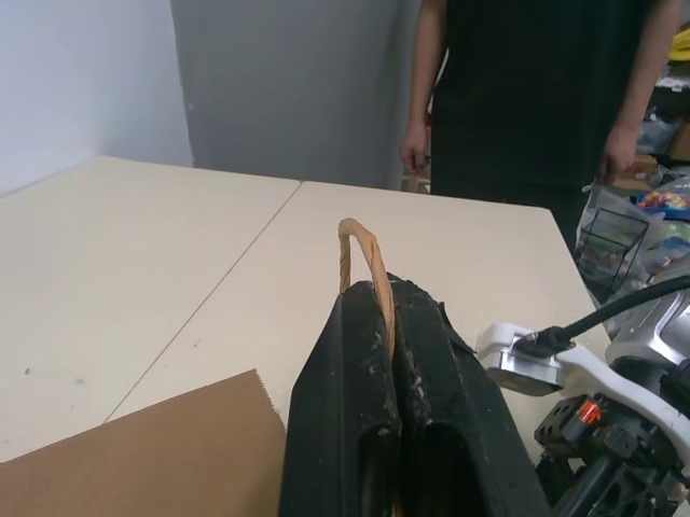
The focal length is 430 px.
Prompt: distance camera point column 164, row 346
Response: 0.382 m.

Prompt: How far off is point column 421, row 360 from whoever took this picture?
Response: 0.064 m.

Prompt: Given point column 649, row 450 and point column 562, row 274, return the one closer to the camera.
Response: Point column 649, row 450.

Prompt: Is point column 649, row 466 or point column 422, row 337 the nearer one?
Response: Point column 422, row 337.

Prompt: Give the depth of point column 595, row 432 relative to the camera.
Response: 0.182 m.

